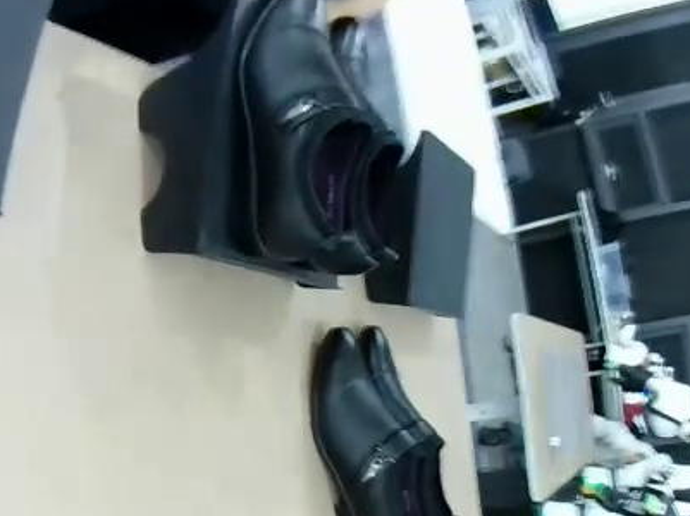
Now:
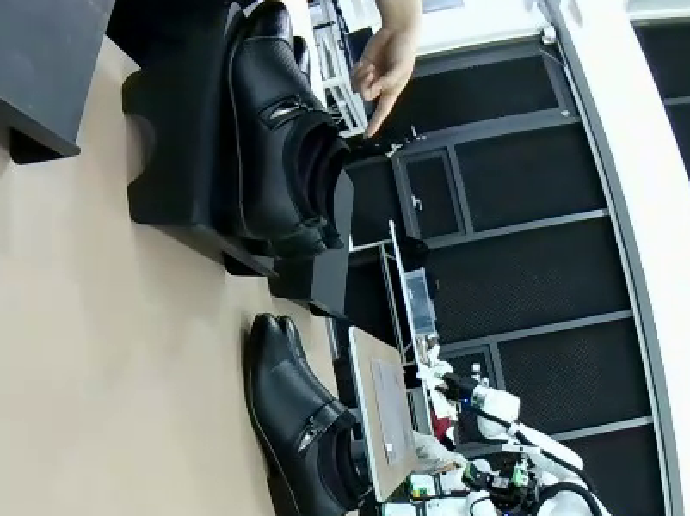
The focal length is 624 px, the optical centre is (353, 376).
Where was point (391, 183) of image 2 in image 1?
[582, 152]
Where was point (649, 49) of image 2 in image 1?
out of view
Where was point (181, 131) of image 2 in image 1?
[190, 148]
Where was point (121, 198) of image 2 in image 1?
[133, 227]
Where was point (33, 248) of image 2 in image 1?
out of view
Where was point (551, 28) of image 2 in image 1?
out of view
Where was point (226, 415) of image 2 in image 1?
[277, 443]
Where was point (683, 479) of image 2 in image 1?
out of view
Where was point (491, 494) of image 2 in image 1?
out of view
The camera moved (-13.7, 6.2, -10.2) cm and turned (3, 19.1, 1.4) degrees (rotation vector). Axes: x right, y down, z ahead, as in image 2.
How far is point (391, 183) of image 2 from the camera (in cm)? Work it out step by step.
Same point in image 1: (582, 152)
Lens distortion: too large to triangulate
Estimated depth: about 518.8 cm
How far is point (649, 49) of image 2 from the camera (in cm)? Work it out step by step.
Same point in image 1: out of view, so can't triangulate
Estimated depth: about 414.5 cm
